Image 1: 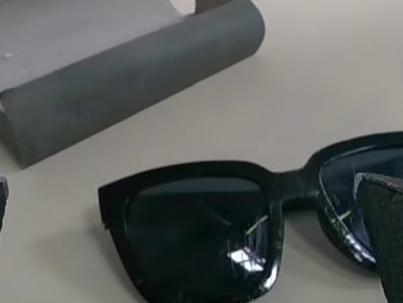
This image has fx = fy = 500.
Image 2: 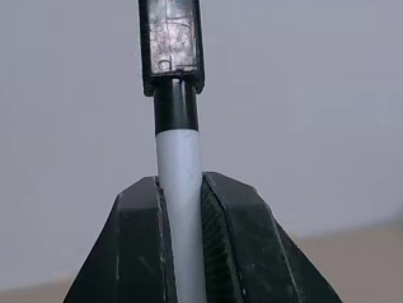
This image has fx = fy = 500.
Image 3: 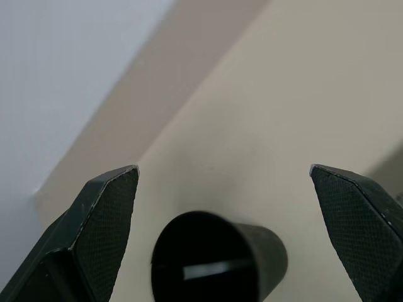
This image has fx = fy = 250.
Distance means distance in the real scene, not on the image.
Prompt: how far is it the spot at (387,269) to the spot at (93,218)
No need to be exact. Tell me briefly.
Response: Estimated: 0.07 m.

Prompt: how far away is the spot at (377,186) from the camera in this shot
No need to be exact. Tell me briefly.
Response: About 0.07 m from the camera.

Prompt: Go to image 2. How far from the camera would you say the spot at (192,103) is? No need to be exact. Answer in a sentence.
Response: The depth is 0.11 m.

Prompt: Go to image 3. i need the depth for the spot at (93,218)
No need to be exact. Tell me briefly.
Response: Looks like 0.06 m.

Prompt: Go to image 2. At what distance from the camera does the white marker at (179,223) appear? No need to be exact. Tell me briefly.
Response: Close to 0.09 m.

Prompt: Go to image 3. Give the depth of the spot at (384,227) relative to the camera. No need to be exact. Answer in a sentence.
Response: I'd estimate 0.06 m.

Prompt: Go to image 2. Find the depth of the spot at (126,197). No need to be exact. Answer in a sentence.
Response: The depth is 0.09 m.

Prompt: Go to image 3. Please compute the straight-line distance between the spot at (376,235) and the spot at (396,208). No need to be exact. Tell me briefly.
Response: Approximately 0.01 m.

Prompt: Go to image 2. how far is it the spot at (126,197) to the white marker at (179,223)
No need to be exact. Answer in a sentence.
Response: They're about 0.01 m apart.

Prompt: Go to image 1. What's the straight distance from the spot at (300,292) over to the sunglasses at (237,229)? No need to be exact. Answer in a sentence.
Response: They're about 0.03 m apart.

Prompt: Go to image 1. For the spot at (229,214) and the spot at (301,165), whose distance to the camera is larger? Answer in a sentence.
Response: The spot at (301,165), it's more distant.

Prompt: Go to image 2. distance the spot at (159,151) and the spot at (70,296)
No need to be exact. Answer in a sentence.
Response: My estimate is 0.04 m.

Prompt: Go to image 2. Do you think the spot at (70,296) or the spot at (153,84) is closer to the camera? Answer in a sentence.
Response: The spot at (70,296) is closer to the camera.

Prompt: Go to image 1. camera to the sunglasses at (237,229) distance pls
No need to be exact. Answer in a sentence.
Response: The depth is 0.18 m.

